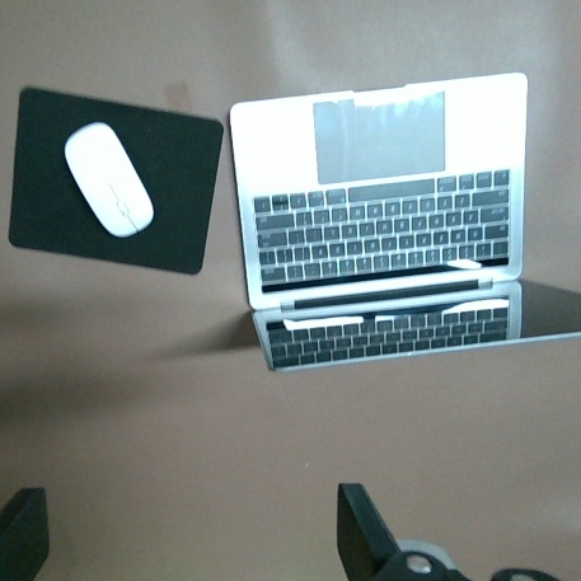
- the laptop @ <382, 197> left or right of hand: right
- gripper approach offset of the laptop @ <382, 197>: 36.6cm
